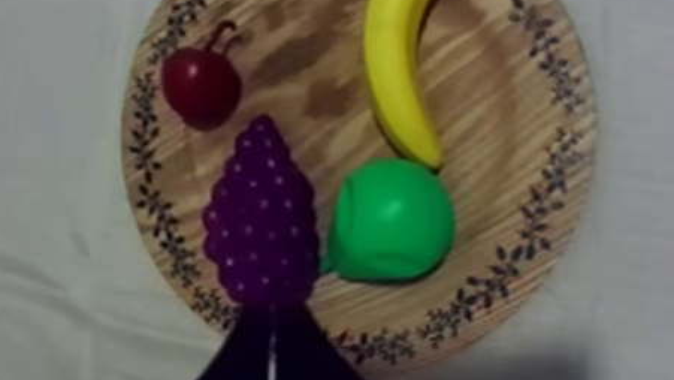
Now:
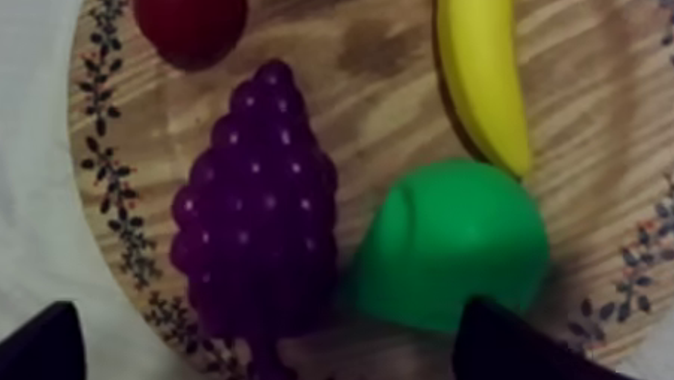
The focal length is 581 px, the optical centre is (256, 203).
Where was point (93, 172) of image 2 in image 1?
[145, 209]
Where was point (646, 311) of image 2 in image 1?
[547, 249]
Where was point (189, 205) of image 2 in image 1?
[212, 215]
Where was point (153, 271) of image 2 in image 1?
[194, 273]
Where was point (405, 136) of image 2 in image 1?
[356, 154]
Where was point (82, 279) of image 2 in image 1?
[143, 290]
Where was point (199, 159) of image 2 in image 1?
[216, 185]
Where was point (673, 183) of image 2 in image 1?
[552, 153]
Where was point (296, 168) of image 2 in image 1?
[279, 180]
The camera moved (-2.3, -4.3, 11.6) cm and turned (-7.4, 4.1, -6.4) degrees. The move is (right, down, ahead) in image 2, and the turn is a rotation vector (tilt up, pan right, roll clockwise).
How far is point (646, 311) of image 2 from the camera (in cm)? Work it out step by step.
In image 1: (547, 249)
Lens distortion: too large to triangulate
Depth: about 20.9 cm
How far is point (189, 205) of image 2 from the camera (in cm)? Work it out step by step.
In image 1: (212, 215)
Lens distortion: small
With the camera's turn undone = (212, 215) rotated by (7.4, -4.1, 6.4) degrees = (173, 132)
Shift in y = 132 - 205 = -73 px
Pixels from centre = 132 - 203 = -71 px
Depth = (focal length * move down - pixels from centre * move ahead) / shift = (581 * (-4.3) - (-71) * 11.6) / (-73) = (-2498.3 - (-823.6)) / (-73) = -1674.7 / (-73) = 22.9 cm
